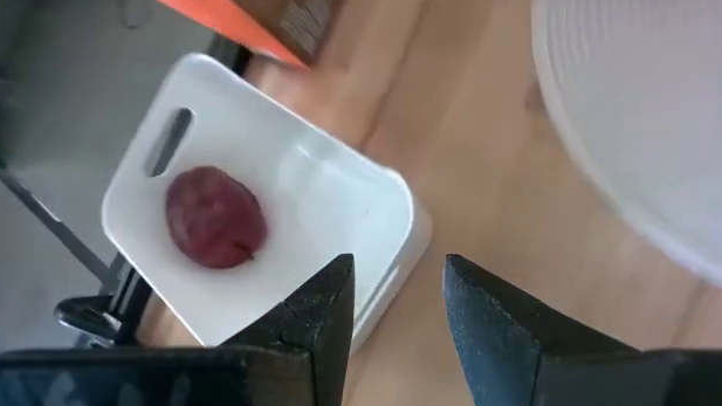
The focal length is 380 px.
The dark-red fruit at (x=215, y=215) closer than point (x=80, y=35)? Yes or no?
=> Yes.
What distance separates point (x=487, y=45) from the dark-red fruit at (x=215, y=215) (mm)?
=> About 219 millimeters, straight-line.
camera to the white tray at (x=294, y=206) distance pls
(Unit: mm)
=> Roughly 301 millimeters.
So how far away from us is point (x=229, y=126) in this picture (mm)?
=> 281 millimeters from the camera.
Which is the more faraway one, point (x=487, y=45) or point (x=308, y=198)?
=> My answer is point (x=308, y=198).
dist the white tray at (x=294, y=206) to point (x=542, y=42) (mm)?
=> It's about 208 millimeters.
